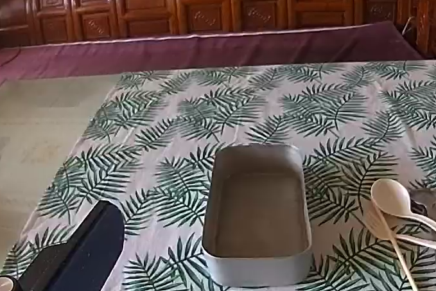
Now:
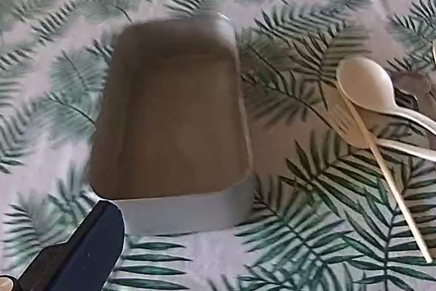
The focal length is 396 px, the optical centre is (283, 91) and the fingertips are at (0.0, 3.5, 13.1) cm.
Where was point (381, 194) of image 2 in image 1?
[395, 269]
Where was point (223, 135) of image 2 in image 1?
[289, 228]
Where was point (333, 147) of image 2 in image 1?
[365, 239]
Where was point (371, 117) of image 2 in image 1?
[393, 220]
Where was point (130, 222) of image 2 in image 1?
[222, 274]
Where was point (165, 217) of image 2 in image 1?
[246, 272]
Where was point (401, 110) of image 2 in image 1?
[414, 215]
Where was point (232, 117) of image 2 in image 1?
[296, 217]
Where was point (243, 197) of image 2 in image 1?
[302, 267]
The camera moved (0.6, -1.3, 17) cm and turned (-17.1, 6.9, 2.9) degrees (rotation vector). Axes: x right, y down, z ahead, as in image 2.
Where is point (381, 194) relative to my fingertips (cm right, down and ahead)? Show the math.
Match in image 1: (395, 269)
Lens distortion: too large to triangulate
Depth: about 30.6 cm
Right of the camera: about 7.9 cm
Down from the camera: about 8.3 cm
From the fingertips = (right, down, depth) - fingertips = (7.9, 8.3, 30.6) - (0.0, 3.5, 13.1) = (7.9, 4.8, 17.5) cm
Between the fingers? no
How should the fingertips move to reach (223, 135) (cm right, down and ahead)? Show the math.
Match in image 1: (289, 228)
Lens distortion: too large to triangulate
Depth: about 34.8 cm
Right of the camera: about -5.4 cm
Down from the camera: about 4.0 cm
From the fingertips = (right, down, depth) - fingertips = (-5.4, 4.0, 34.8) - (0.0, 3.5, 13.1) = (-5.4, 0.5, 21.7) cm
Between the fingers? no
